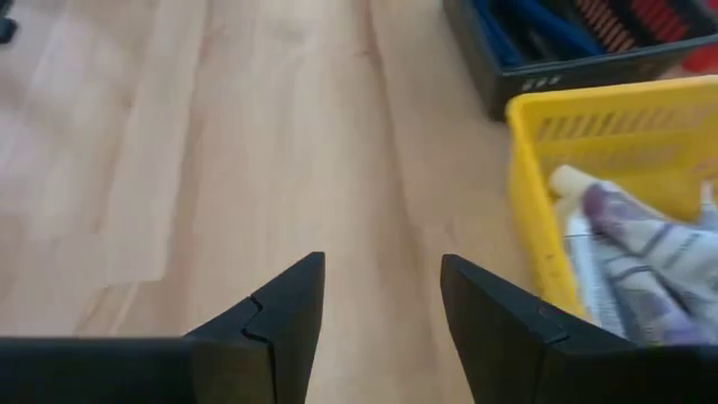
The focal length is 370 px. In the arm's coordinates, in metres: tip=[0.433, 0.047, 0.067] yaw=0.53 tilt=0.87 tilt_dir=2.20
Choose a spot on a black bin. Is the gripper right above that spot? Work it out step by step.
Black bin: pixel (636, 65)
Where the gripper would land: (396, 319)
Gap right in the image ≈ 0.126 m
Gap up in the image ≈ 0.110 m
Image right, in the arm's axes = (cos(yaw), sin(yaw)) = (cos(0.53), sin(0.53)) = (0.863, 0.506)
Image up, in the arm's axes = (-sin(yaw), cos(yaw)) = (-0.506, 0.863)
Move = gap right × image right + gap up × image up = 0.126 × (0.863, 0.506) + 0.110 × (-0.506, 0.863) = (0.053, 0.159) m
New position = tip + move = (0.433, 0.047) + (0.053, 0.159) = (0.486, 0.206) m
Length of the move = √(0.053² + 0.159²) = 0.168 m
Lined up (within 0.02 m)? 0.168 ≥ 0.02, so no
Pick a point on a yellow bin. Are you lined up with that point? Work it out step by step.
Yellow bin: pixel (632, 132)
Where the gripper would land: (396, 319)
Gap right in the image ≈ 0.119 m
Gap up in the image ≈ 0.078 m
Image right, in the arm's axes = (cos(yaw), sin(yaw)) = (cos(0.53), sin(0.53)) = (0.863, 0.506)
Image up, in the arm's axes = (-sin(yaw), cos(yaw)) = (-0.506, 0.863)
Move = gap right × image right + gap up × image up = 0.119 × (0.863, 0.506) + 0.078 × (-0.506, 0.863) = (0.063, 0.128) m
New position = tip + move = (0.433, 0.047) + (0.063, 0.128) = (0.496, 0.175) m
Length of the move = √(0.063² + 0.128²) = 0.143 m
Lined up (within 0.02 m)? 0.143 ≥ 0.02, so no
